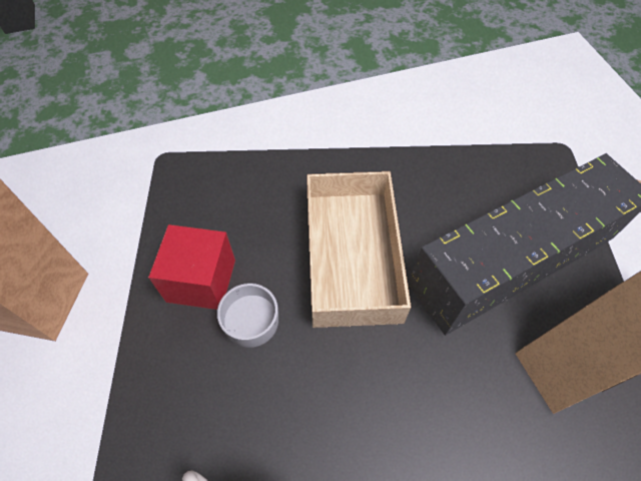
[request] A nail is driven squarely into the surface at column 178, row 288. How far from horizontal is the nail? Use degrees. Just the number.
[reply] 0
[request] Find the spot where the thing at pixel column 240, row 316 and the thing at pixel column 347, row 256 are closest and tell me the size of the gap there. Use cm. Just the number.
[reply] 3.2
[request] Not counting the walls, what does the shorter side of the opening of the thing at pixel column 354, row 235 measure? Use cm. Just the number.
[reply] 8.3
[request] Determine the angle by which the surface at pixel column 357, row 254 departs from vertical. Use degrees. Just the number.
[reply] 90
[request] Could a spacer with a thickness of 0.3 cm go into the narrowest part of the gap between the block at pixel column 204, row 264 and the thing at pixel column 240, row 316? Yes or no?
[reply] Yes
